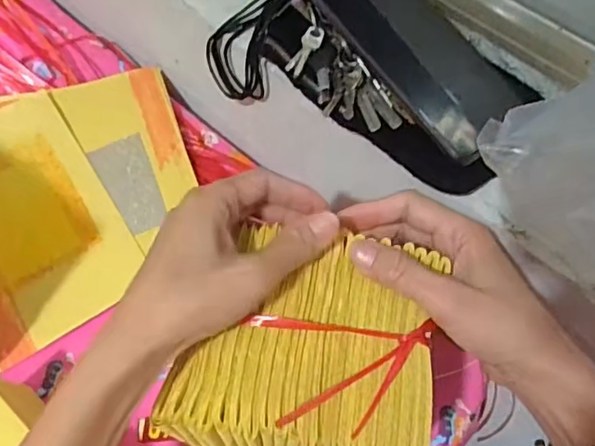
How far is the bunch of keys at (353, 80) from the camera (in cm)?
38.9
